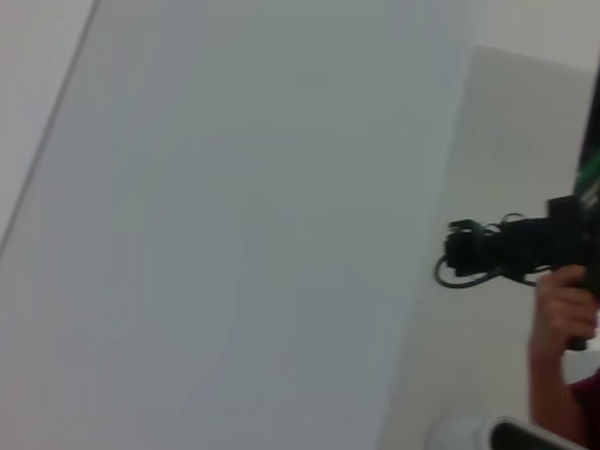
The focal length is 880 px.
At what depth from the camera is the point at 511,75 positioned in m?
1.919

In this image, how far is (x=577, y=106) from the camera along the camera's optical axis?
1909mm

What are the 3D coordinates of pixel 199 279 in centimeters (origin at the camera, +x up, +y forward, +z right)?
(-5.2, 84.7, -9.7)

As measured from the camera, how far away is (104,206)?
855 mm

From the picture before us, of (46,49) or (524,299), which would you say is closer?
(46,49)

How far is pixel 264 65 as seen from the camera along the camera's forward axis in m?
0.904

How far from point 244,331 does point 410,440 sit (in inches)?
38.77

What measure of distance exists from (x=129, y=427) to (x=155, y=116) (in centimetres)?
30.5

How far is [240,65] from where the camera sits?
902 mm

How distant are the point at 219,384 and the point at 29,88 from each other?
1.074 feet

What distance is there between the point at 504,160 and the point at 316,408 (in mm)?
1164

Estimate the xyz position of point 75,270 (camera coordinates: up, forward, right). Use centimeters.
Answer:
(-4.3, 83.9, -21.4)

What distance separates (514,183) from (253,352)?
1.158m

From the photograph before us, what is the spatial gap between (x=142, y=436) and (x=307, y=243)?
0.785 feet

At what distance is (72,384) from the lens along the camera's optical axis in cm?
81.6

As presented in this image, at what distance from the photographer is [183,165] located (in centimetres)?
87.2

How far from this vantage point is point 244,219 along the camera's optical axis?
0.864 metres

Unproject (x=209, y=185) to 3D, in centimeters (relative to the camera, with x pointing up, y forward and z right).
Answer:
(3.9, 86.9, -9.0)

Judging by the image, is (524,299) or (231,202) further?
(524,299)

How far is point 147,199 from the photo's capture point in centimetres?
86.1
